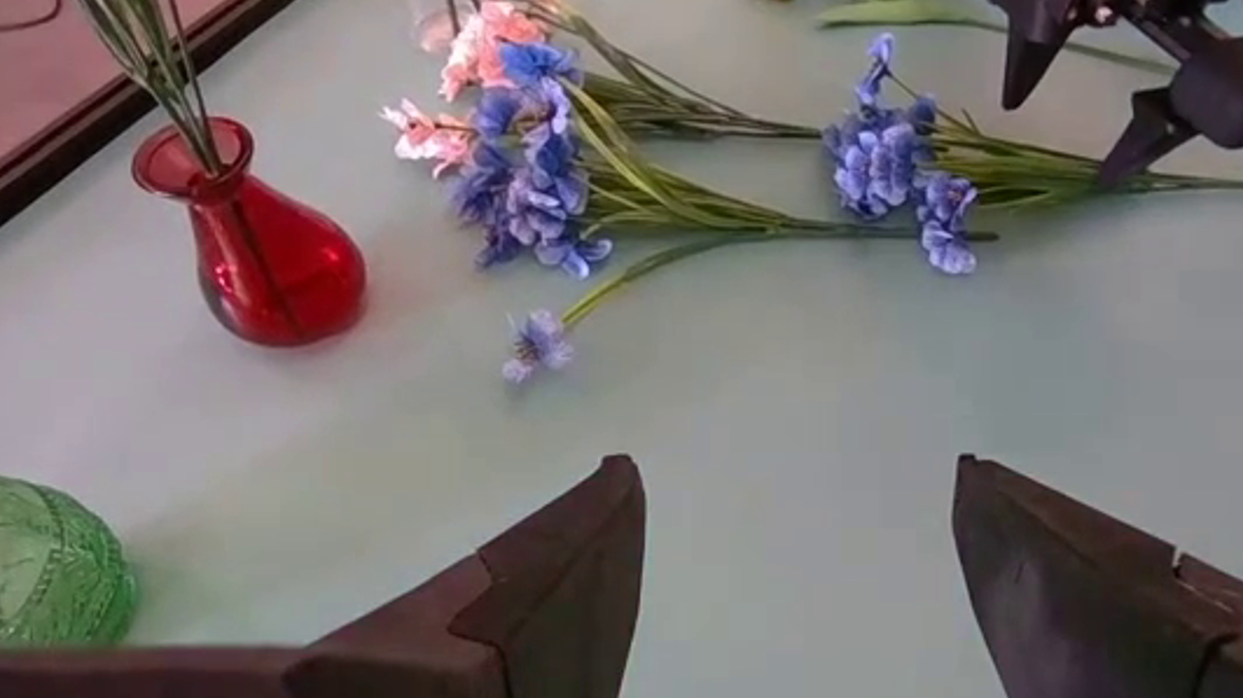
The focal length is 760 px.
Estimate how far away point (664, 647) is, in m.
0.295
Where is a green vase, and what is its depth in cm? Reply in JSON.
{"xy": [57, 575], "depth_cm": 25.2}
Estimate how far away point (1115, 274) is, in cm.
40.3
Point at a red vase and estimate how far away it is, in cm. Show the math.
Pixel: (279, 257)
Edges: (198, 281), (286, 197)
Size in the image = sqrt((286 - 198)^2 + (281 - 197)^2) = 122 px
Physical size: about 5.3 cm
Depth = focal length * physical size / size in the image = 760 * 5.3 / 122 = 33.0 cm
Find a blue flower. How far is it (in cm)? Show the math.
Pixel: (533, 61)
Edges: (503, 65), (573, 65)
Size in the image = 573 - 503 = 70 px
Physical size: about 3.1 cm
Depth = focal length * physical size / size in the image = 760 * 3.1 / 70 = 33.7 cm
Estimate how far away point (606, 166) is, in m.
0.372
